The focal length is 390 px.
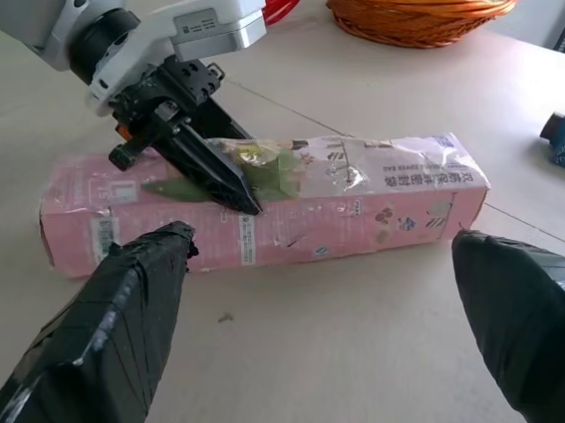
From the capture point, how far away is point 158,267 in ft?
0.265

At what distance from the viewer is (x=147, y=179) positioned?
0.744 ft

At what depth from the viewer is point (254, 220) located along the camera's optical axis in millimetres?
229

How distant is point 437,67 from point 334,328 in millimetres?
373

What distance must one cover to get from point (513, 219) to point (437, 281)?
9.1 centimetres

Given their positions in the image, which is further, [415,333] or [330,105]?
[330,105]

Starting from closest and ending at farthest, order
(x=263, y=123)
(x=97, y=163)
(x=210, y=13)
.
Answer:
(x=210, y=13) → (x=97, y=163) → (x=263, y=123)

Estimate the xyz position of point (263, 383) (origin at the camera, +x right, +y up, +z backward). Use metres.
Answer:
(-0.010, -0.088, -0.201)

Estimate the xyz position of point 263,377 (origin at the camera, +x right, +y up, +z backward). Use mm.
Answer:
(-10, -86, -203)

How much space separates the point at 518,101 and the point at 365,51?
18.4 cm

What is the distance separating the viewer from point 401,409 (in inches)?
7.69

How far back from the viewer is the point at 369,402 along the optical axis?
197mm

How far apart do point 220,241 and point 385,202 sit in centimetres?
10.1

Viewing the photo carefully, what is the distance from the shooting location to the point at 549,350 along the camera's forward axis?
6.5 centimetres

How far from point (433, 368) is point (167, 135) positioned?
0.628 ft

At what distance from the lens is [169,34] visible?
0.195 meters

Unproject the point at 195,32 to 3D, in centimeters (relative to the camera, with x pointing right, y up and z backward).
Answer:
(-4.3, 8.8, -19.3)

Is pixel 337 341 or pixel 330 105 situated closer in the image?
pixel 337 341

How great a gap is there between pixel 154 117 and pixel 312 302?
139 millimetres

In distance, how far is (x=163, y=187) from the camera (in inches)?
8.87

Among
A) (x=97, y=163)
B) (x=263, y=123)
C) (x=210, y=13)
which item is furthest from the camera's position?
(x=263, y=123)

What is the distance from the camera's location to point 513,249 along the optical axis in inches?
3.11

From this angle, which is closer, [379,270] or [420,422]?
[420,422]
